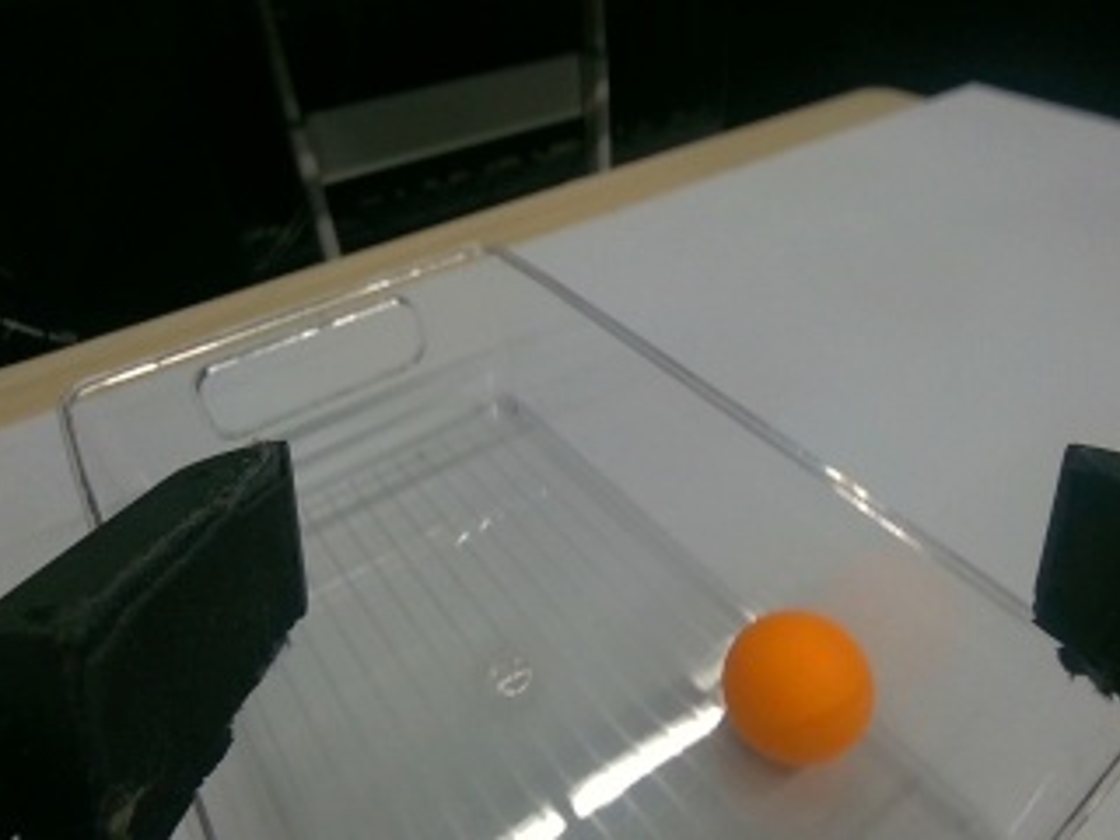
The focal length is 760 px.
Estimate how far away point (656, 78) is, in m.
2.224
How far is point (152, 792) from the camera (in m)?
0.061
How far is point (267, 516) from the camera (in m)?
0.079
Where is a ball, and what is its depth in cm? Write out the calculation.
Location: (799, 687)
Opposite edges: (798, 610), (798, 768)
Span in pixels = 768 - 610 = 158 px
Real span ≈ 4.2 cm
Depth = focal length * real span / span in pixels = 760 * 4.2 / 158 = 20.2 cm
